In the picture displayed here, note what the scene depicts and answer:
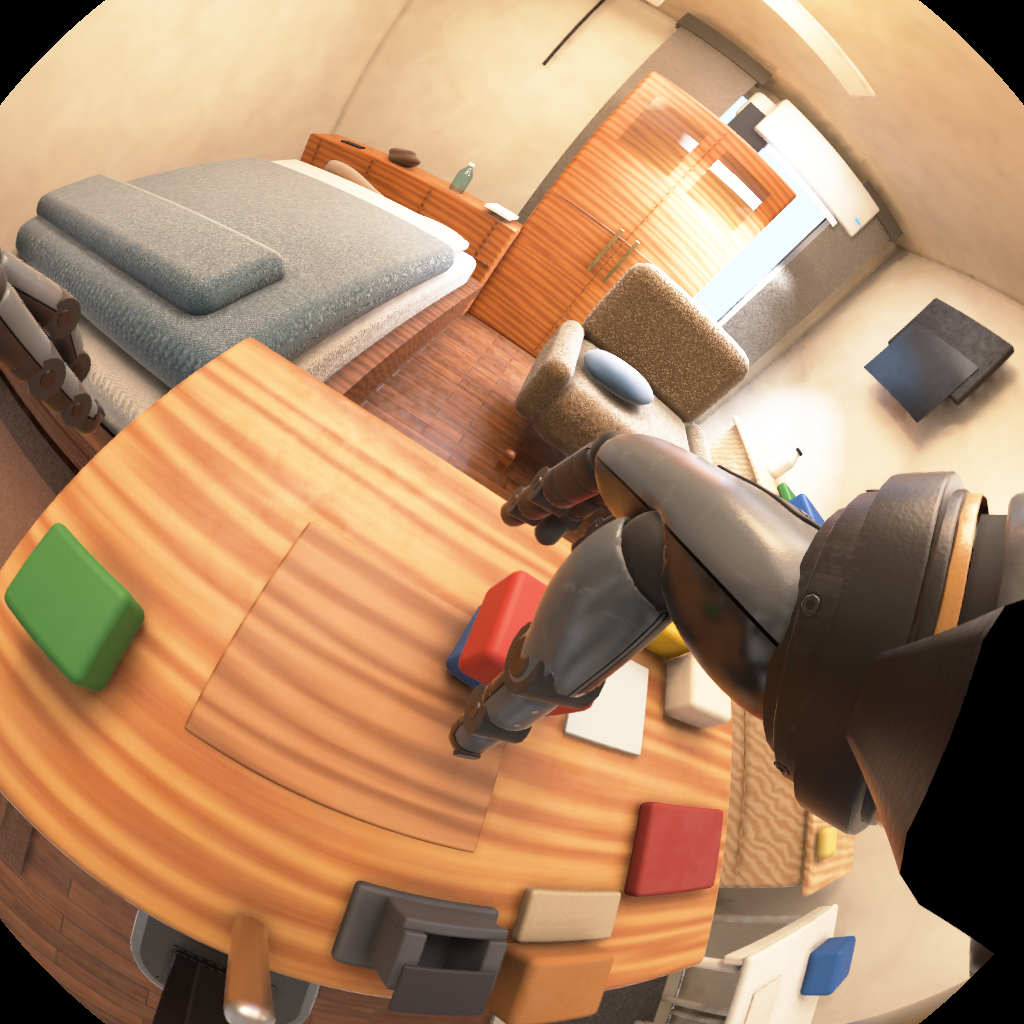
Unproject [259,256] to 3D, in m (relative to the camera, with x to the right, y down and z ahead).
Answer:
(-0.640, -0.648, 0.707)

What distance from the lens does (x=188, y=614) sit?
0.828 ft

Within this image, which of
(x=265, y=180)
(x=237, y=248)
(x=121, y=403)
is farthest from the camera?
(x=265, y=180)

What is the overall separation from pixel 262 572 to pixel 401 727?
191mm

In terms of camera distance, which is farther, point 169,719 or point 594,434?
point 594,434

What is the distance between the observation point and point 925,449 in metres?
1.27

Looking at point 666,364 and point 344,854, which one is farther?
point 666,364

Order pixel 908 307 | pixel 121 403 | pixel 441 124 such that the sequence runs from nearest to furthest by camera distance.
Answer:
pixel 121 403 → pixel 908 307 → pixel 441 124

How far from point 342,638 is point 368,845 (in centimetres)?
19.3

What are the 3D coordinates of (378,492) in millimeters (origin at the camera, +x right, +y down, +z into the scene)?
(-152, -22, 432)

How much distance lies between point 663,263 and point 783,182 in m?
0.99

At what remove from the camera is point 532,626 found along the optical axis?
104mm

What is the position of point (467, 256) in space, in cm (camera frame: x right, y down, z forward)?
(-25.1, -144.1, 189.4)

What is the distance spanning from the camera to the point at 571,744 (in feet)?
1.28

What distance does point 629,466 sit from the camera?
0.10 metres

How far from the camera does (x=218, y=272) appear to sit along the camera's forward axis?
609mm

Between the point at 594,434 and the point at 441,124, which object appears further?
the point at 441,124

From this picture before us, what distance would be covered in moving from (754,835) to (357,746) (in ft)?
4.23

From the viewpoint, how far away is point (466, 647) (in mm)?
309

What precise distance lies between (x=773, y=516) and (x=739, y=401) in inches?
152.98

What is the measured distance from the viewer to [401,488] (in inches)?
17.83

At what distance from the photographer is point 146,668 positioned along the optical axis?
207 millimetres

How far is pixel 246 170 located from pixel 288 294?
4.171 feet
